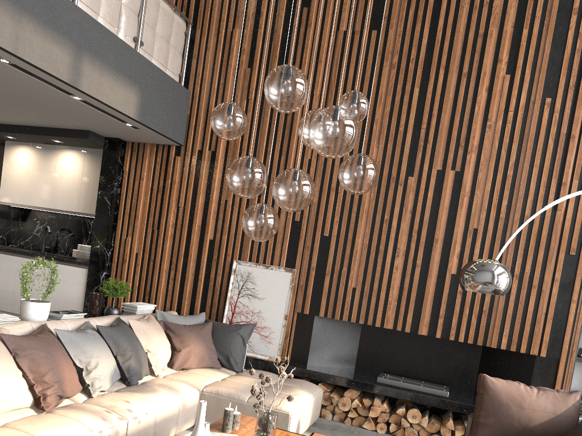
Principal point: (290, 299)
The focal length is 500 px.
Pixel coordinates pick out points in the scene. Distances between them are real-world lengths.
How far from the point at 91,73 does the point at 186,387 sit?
2737 millimetres

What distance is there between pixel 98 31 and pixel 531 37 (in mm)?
3832

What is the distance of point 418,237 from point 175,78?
3.17m

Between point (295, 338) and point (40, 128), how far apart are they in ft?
12.7

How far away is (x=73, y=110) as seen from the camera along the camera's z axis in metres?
4.82

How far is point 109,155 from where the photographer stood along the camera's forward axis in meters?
5.81

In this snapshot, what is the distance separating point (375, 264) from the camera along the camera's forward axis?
5.02 metres

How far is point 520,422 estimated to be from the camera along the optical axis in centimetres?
361

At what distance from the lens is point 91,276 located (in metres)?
5.92

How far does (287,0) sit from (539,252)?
3.65 metres

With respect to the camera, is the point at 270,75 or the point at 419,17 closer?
the point at 270,75

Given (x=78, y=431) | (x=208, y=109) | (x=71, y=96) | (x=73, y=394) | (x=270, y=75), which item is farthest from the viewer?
(x=208, y=109)

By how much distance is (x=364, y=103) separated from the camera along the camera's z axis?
2565mm

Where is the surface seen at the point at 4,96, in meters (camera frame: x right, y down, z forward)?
(-2.69, -1.90, 4.67)

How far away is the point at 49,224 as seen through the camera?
6.86 meters

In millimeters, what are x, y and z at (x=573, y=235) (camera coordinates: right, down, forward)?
(2534, -567, 4468)

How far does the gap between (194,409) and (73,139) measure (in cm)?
365

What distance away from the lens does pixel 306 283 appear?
5253 millimetres

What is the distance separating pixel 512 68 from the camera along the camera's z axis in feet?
15.1

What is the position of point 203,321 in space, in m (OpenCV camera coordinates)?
(-0.91, 0.23, 5.20)

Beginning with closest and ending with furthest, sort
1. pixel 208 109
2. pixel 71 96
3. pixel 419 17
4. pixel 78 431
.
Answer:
pixel 78 431 < pixel 71 96 < pixel 419 17 < pixel 208 109

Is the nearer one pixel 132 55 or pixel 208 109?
pixel 132 55
